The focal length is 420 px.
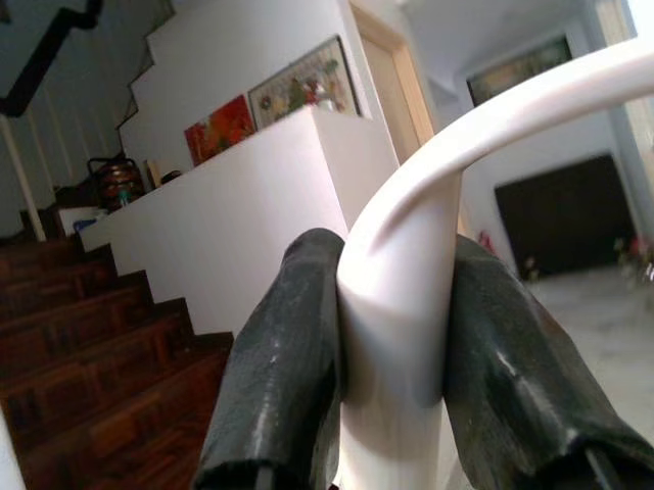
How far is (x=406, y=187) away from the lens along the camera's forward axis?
6.0cm

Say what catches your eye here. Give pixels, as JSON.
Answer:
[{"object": "curved white grip", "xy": [491, 133]}]

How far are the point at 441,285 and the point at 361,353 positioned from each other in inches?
0.71

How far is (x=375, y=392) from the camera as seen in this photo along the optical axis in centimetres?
7.4

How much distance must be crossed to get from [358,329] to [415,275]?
0.014 meters

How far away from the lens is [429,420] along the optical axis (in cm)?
7.8

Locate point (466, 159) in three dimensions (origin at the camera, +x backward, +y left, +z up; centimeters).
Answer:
(-5.7, -1.9, 1.1)

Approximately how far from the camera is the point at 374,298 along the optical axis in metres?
0.067

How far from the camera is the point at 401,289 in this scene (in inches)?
2.57

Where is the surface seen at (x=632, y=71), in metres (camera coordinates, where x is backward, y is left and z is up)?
(-0.064, -0.047, 0.026)

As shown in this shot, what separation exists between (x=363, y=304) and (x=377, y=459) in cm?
3.8

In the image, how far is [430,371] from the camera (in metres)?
0.072

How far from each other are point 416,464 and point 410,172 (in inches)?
2.44

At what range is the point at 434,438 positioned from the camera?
0.084 metres

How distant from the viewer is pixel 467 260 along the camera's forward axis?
71 mm
